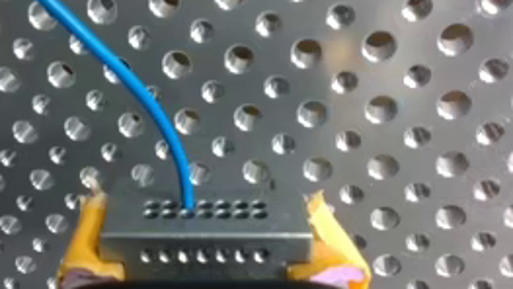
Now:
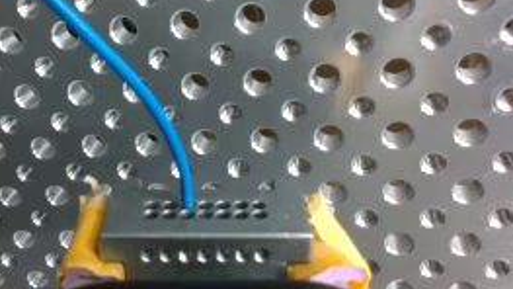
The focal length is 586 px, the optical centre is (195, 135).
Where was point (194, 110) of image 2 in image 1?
[176, 89]
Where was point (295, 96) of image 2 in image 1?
[277, 73]
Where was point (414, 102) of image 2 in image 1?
[397, 75]
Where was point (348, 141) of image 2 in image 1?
[331, 117]
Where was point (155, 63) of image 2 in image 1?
[135, 42]
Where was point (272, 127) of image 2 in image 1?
[255, 105]
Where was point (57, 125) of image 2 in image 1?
[39, 108]
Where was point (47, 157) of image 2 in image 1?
[30, 141]
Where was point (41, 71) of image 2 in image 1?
[20, 53]
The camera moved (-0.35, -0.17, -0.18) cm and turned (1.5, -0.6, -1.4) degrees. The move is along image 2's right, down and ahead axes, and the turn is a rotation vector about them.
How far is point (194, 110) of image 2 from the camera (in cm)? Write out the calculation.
Same point in image 1: (176, 89)
Lens distortion: small
With the camera's turn undone = (176, 89) rotated by (-1.5, 0.6, 1.4) degrees = (183, 104)
Shift in x = 183 - 194 = -11 px
Pixels from centre = 183 - 195 = -12 px
Depth = (focal length · move right - pixels from centre · move ahead) / shift = (586 · (-0.35) - (-12) · (-0.18)) / (-11) = (-205.1 - 2.16) / (-11) = -207.26 / (-11) = 18.8 cm
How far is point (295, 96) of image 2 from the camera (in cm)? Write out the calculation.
Same point in image 1: (277, 73)
Lens distortion: small
With the camera's turn undone = (277, 73) rotated by (-1.5, 0.6, 1.4) degrees = (284, 90)
Shift in x = 284 - 295 = -11 px
Pixels from centre = 284 - 195 = 89 px
Depth = (focal length · move right - pixels from centre · move ahead) / shift = (586 · (-0.35) - 89 · (-0.18)) / (-11) = (-205.1 - (-16.02)) / (-11) = -189.08 / (-11) = 17.2 cm
